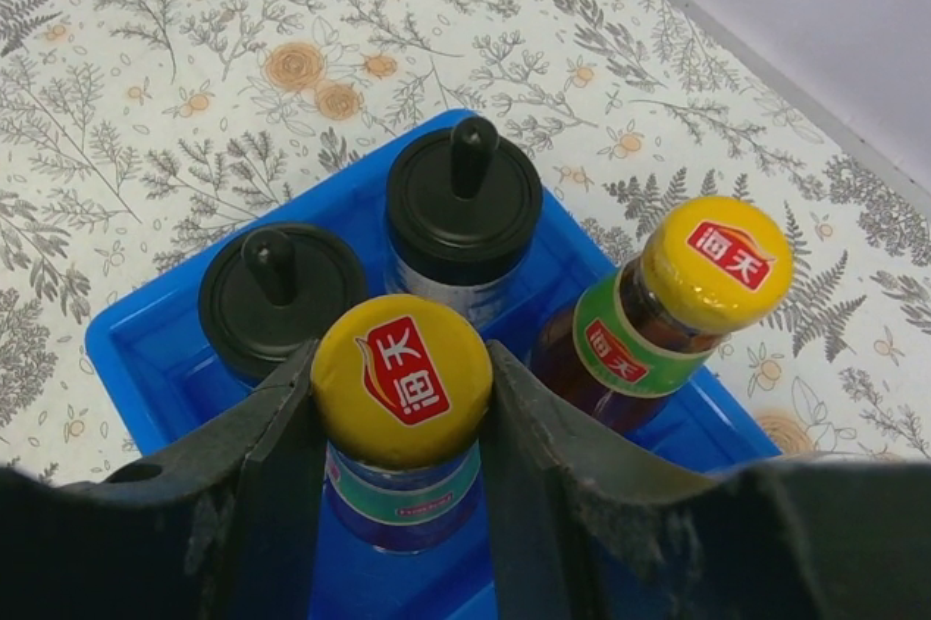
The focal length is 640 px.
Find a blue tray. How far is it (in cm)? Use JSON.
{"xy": [367, 584], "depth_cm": 29.3}
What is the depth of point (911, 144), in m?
0.395
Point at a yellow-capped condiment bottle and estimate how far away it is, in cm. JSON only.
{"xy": [627, 341], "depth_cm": 18.1}
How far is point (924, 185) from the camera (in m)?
0.391
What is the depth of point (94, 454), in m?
0.318
